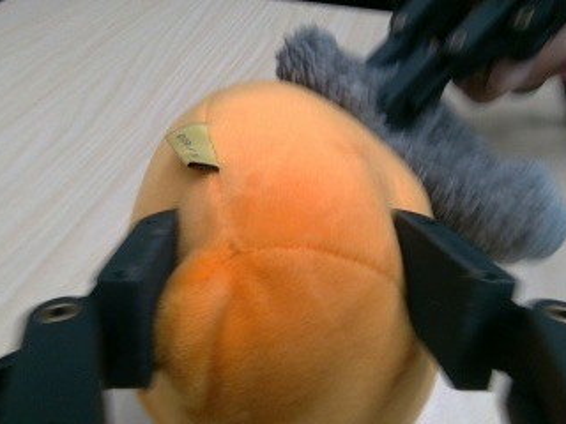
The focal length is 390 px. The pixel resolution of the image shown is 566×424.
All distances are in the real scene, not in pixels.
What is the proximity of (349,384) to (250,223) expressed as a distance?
0.037 m

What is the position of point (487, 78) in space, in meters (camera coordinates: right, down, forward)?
(0.095, -0.062, 0.187)

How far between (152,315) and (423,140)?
13.7 cm

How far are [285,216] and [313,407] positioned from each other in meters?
0.038

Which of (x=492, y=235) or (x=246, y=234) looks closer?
(x=246, y=234)

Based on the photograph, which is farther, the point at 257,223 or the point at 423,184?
the point at 423,184

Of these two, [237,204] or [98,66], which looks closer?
[237,204]

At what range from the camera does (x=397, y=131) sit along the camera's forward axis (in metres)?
0.166

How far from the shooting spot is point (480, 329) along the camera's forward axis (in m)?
0.071

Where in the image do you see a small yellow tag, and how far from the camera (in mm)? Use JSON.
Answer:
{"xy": [193, 147], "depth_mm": 89}

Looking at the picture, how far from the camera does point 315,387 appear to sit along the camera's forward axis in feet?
0.243

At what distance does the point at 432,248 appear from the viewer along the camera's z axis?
0.266ft

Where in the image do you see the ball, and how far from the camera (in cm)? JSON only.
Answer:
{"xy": [275, 265], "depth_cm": 7.7}

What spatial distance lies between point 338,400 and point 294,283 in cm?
2.4

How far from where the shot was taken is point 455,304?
0.074m

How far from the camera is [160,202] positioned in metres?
0.094

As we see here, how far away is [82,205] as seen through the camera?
228mm

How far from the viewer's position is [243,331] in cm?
7.4

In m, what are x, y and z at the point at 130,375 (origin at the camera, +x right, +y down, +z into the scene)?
(-0.028, 0.030, 0.067)
